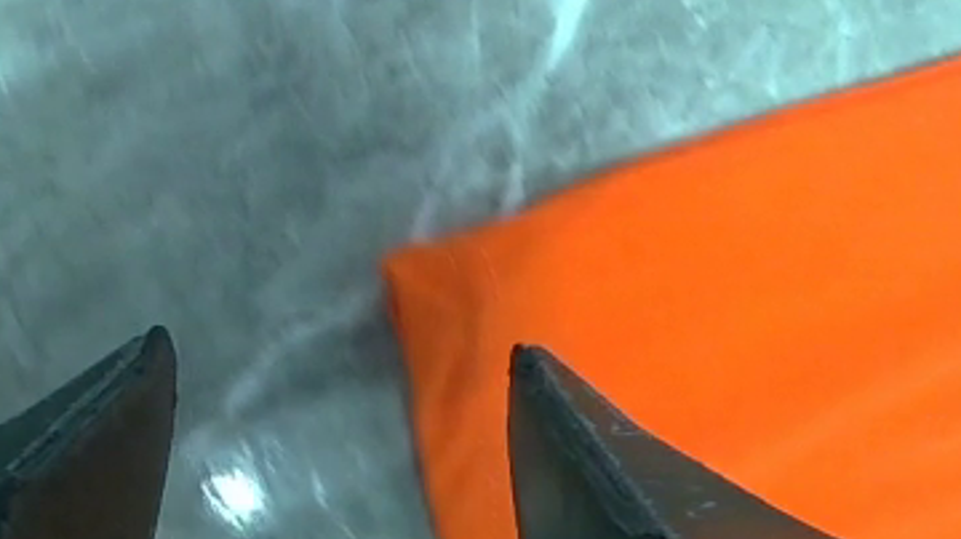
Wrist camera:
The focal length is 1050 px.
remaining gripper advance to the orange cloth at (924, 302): 0.046m
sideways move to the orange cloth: 0.117m to the right
